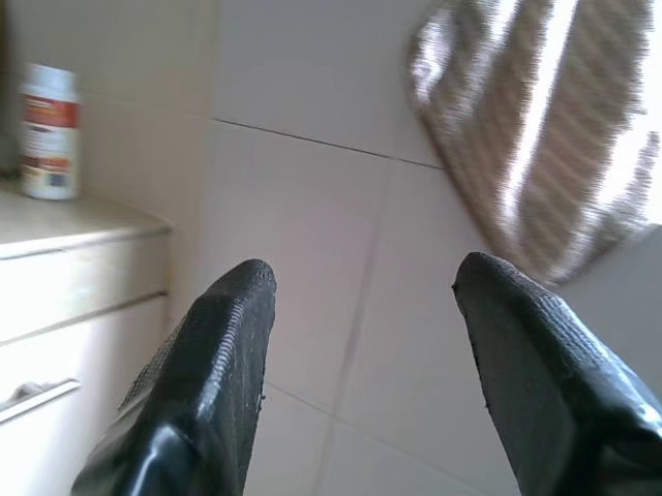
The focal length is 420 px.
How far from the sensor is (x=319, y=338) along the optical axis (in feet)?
1.315

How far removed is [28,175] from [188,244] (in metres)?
0.182

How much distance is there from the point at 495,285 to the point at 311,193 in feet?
1.019

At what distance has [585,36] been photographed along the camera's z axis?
0.286m

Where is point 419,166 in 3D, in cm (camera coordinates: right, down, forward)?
(7.0, -6.0, 33.3)

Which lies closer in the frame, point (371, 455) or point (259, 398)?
point (259, 398)

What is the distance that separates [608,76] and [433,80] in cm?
11.6

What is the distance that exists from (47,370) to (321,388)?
251 millimetres

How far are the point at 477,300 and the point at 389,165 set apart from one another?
0.876 feet

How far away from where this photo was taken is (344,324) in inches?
15.23

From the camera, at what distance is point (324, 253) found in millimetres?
385

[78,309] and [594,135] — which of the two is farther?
[78,309]

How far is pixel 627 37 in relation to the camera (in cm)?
28.0

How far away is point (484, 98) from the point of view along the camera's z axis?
28.9cm

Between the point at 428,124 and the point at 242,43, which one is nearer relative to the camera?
the point at 428,124

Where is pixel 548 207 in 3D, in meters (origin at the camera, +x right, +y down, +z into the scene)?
(0.146, -0.023, 0.280)

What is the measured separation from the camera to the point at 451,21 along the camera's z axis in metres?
0.286

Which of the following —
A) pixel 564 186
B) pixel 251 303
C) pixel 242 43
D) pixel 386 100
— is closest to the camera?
pixel 251 303

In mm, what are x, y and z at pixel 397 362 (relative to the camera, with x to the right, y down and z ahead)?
(58, 107, 370)

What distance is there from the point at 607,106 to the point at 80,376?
0.504 meters

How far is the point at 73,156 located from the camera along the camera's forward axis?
45.7 cm

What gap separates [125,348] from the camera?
448 mm

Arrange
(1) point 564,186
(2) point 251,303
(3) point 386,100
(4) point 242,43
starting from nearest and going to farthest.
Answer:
1. (2) point 251,303
2. (1) point 564,186
3. (3) point 386,100
4. (4) point 242,43
